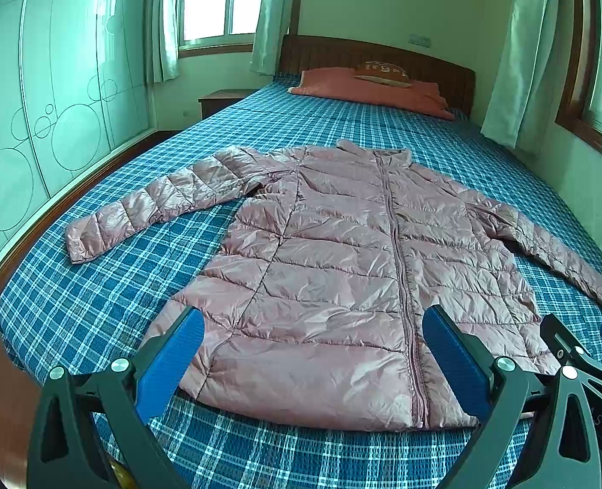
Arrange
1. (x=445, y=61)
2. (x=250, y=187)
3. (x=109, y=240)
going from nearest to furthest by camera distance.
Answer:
(x=109, y=240) < (x=250, y=187) < (x=445, y=61)

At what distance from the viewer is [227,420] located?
18.9cm

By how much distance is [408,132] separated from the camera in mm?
917

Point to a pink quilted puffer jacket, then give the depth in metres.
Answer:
[334,258], 0.337 metres

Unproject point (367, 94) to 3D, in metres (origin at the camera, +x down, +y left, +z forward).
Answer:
(-0.860, -0.373, 1.305)

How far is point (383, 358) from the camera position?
0.220m

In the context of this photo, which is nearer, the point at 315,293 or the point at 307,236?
the point at 315,293

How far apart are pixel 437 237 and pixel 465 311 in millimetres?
147

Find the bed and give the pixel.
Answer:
(78,301)

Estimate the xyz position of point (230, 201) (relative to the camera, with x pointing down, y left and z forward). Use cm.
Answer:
(-7.2, 12.0, 43.5)

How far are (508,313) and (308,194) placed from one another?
0.371m

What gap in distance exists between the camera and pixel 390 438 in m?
0.174

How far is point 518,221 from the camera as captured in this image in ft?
1.378

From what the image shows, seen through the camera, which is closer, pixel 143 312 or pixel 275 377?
pixel 275 377

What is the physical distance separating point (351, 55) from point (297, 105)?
0.842 meters

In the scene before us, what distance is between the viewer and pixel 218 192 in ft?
1.435

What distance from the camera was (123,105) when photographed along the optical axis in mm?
1713

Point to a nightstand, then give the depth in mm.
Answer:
(220,99), 1643 mm

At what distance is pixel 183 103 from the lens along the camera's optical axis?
2.034m

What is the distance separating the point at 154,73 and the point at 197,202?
2.299 m

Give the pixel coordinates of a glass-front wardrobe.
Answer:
[34,108]
